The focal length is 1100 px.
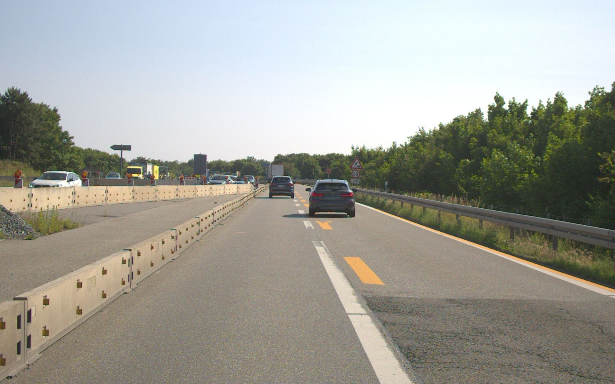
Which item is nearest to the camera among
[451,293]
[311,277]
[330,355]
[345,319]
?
[330,355]

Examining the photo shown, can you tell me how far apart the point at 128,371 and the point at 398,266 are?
1089 centimetres

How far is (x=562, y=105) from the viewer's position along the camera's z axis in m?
49.8

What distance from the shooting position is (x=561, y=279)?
17.3 meters

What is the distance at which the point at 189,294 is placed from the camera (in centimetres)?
1390

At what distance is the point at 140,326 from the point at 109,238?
48.8ft

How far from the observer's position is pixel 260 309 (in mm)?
12408

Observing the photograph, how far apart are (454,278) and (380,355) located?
25.7ft

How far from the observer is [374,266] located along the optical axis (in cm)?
1901

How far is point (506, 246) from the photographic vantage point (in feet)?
83.0

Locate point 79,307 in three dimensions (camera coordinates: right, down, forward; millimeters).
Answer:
(-2144, 1123, 10428)

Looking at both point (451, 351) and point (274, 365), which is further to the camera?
point (451, 351)

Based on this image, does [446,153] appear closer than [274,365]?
No

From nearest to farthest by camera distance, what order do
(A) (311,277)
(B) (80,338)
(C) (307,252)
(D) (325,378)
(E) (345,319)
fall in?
1. (D) (325,378)
2. (B) (80,338)
3. (E) (345,319)
4. (A) (311,277)
5. (C) (307,252)

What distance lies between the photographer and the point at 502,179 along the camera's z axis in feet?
152

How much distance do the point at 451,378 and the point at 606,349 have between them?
2.44 meters

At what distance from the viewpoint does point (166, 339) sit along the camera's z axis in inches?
393

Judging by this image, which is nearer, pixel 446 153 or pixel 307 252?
pixel 307 252

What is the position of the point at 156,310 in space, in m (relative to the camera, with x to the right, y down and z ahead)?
(-1.66, 1.35, 12.22)

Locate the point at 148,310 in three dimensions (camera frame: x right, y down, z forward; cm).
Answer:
(-174, 135, 1218)

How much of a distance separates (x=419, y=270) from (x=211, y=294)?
210 inches

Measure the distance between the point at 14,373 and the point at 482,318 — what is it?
5.79 meters

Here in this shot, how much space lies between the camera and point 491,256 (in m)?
21.9
